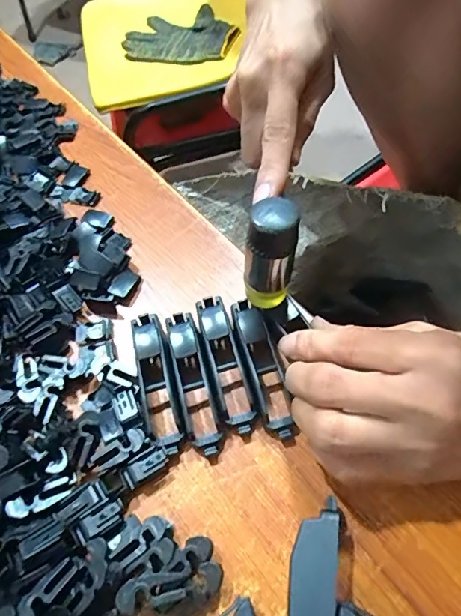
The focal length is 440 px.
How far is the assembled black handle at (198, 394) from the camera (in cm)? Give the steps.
Opposite edges: (175, 315), (211, 458)
Actual size ~ 7.5 cm
Apparent size = sqrt((211 - 175)**2 + (458 - 315)**2) = 147 px
Depth = focal length * actual size / apparent size = 440 * 7.5 / 147 = 22.4 cm
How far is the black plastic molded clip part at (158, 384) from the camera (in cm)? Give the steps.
Opposite edges: (141, 316), (172, 456)
Actual size ~ 7.4 cm
Apparent size = sqrt((172 - 141)**2 + (456 - 316)**2) = 143 px
Depth = focal length * actual size / apparent size = 440 * 7.4 / 143 = 22.8 cm
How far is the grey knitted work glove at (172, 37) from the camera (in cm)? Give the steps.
Opposite edges: (125, 56), (238, 28)
Actual size ~ 20.2 cm
Apparent size = sqrt((238 - 125)**2 + (56 - 28)**2) = 116 px
Depth = focal length * actual size / apparent size = 440 * 20.2 / 116 = 76.6 cm
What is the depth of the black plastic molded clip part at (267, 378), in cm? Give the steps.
Opposite edges: (242, 300), (288, 440)
Actual size ~ 7.5 cm
Apparent size = sqrt((288 - 242)**2 + (440 - 300)**2) = 147 px
Depth = focal length * actual size / apparent size = 440 * 7.5 / 147 = 22.4 cm
